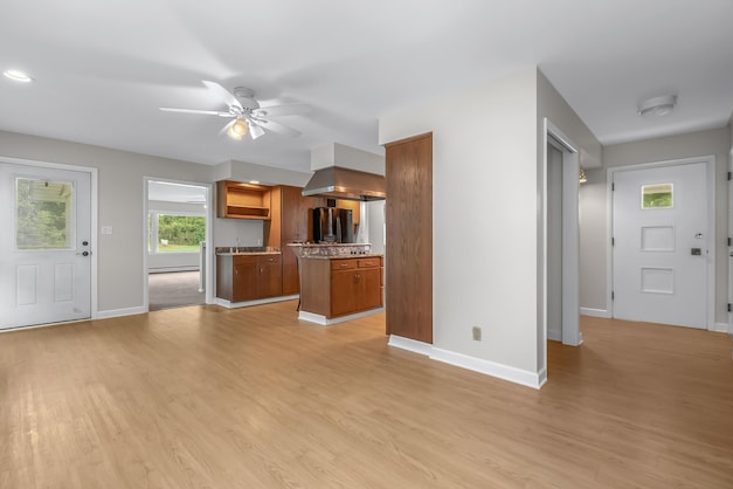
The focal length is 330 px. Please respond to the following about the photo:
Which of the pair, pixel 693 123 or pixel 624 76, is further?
pixel 693 123

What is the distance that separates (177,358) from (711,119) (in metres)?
6.17

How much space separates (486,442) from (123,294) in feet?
17.5

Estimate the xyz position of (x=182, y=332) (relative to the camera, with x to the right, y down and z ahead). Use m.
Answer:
(-2.23, 1.07, 4.04)

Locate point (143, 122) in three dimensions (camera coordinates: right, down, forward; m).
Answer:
(-2.54, -1.39, 3.78)

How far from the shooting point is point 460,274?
300 cm

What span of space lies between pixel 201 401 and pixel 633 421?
2.79 m

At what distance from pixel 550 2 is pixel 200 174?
223 inches

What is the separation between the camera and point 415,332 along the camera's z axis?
3.35 m

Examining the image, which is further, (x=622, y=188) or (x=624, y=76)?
(x=622, y=188)

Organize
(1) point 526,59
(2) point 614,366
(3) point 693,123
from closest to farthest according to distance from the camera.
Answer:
(1) point 526,59, (2) point 614,366, (3) point 693,123

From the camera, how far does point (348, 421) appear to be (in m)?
2.07

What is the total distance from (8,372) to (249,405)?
2.30 meters

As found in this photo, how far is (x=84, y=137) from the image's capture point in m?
4.35

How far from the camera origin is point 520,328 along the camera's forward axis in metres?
2.62

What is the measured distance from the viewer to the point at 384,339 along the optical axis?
12.4ft

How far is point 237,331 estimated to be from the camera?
4107 millimetres

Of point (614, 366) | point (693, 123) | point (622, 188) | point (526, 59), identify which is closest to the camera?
point (526, 59)

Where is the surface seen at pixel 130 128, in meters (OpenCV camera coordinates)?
(-2.83, -1.39, 3.98)

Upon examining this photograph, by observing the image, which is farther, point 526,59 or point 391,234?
point 391,234

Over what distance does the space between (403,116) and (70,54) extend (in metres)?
2.74

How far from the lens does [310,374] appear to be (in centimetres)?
279

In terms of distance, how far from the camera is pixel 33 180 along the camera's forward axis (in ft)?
14.1
